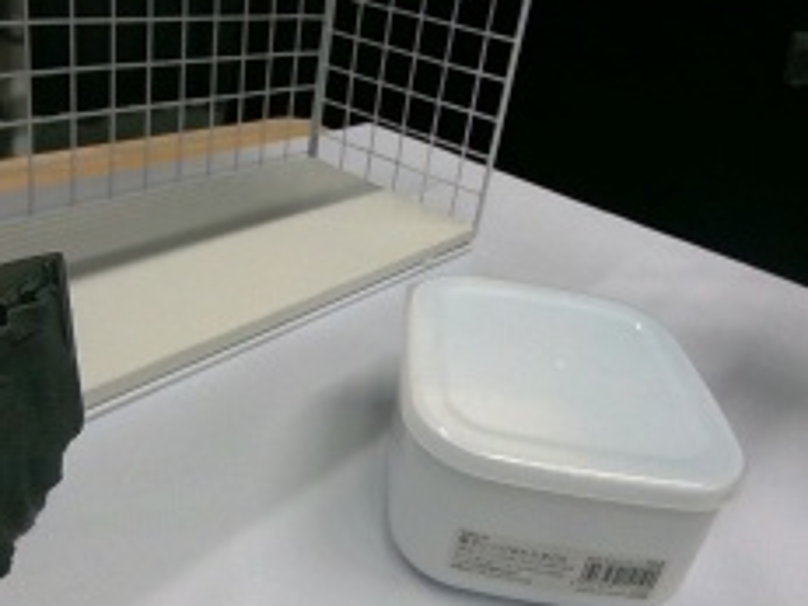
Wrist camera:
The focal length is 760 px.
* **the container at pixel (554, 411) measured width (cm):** 10.5
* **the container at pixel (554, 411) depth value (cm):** 24.6
